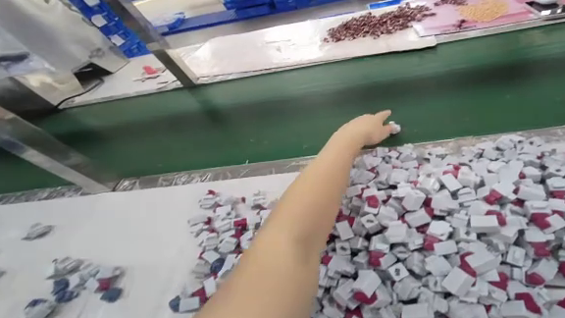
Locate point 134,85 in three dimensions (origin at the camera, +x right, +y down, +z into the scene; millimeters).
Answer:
(-474, -329, 1085)

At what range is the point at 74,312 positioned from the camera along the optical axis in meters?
0.494

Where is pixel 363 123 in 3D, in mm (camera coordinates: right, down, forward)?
(107, -61, 392)

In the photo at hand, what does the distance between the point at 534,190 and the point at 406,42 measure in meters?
0.598

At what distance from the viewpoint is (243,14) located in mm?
3560

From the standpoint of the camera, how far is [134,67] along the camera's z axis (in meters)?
1.240

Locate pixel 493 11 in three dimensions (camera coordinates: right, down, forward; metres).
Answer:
(0.564, -0.521, 0.675)

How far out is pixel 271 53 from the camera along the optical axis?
918 millimetres

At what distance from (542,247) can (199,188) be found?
0.479 metres

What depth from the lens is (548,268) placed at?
0.275 metres

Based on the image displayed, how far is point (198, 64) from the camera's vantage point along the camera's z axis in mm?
1019

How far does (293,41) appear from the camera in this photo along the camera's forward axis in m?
0.940

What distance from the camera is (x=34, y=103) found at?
110.2 cm

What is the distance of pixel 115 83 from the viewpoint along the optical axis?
115.8 cm
